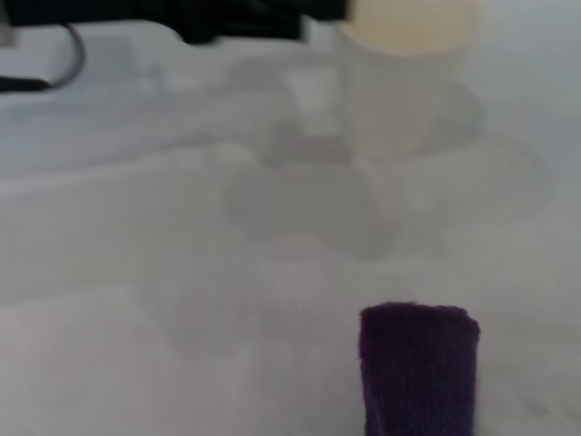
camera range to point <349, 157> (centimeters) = 34.3
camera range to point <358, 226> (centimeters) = 31.8
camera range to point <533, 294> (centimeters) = 30.2
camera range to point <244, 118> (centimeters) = 35.4
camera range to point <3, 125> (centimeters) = 34.0
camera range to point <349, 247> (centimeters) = 31.0
